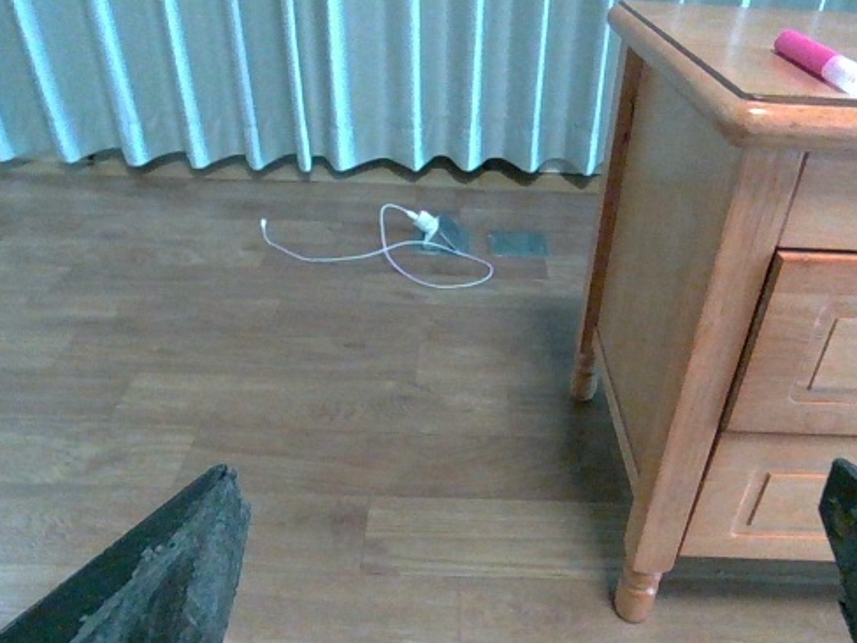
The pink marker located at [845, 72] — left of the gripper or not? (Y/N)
N
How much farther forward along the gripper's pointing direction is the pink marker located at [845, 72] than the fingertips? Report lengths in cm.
36.9 cm
